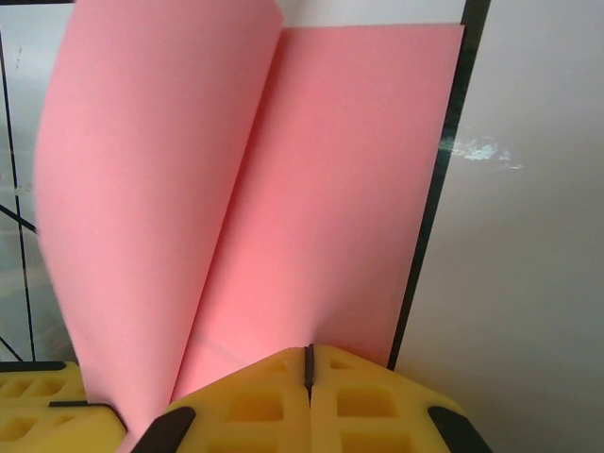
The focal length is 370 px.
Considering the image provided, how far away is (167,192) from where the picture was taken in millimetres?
91

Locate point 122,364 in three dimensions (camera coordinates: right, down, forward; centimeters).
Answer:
(-5.7, 4.2, 11.7)

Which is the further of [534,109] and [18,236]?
[18,236]

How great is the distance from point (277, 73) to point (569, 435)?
9.2 centimetres

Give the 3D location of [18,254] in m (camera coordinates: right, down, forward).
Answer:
(-0.154, 0.013, 0.200)

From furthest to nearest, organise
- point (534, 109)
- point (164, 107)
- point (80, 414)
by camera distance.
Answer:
1. point (80, 414)
2. point (164, 107)
3. point (534, 109)

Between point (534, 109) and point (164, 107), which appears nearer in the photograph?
point (534, 109)

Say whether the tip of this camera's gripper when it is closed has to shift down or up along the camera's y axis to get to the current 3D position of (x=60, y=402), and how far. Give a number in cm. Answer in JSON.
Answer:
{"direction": "down", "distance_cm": 2.9}

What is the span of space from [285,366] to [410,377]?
0.028 meters

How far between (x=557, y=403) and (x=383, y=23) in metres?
0.077

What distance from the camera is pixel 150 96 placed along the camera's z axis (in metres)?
0.082

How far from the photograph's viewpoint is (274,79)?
0.280 ft

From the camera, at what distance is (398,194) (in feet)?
0.244

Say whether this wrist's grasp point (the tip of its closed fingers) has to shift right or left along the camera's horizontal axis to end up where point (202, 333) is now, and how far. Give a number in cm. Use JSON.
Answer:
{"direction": "left", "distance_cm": 3.4}

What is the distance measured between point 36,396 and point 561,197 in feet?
0.575

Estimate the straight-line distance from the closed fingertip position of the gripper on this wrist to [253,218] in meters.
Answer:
0.041

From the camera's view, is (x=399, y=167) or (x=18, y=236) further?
(x=18, y=236)

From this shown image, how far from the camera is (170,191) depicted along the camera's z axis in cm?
9.1

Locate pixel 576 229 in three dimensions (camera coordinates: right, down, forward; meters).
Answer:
(0.045, 0.000, 0.060)

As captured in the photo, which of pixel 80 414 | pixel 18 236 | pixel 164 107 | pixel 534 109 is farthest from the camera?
pixel 18 236

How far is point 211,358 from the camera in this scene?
0.391 feet

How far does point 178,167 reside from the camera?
0.292 ft

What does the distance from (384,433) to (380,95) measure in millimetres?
60

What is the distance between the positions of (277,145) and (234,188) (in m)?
0.018

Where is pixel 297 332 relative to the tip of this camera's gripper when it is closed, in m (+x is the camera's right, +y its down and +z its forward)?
(-0.003, -0.008, 0.003)

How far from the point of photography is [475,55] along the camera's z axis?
0.063 meters

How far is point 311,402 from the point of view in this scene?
6.4 cm
